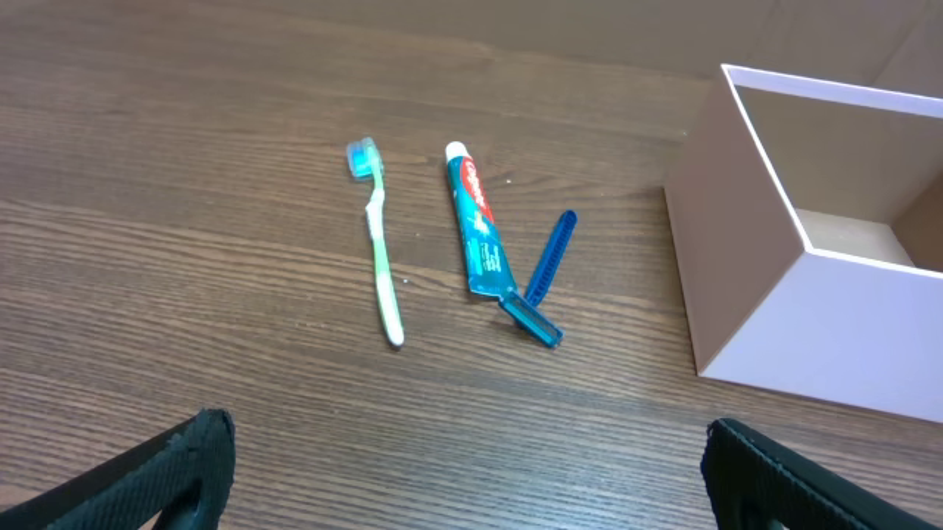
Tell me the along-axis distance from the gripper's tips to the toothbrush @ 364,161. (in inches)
Close to 11.5 inches.

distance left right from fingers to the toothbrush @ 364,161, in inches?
3.3 inches left.

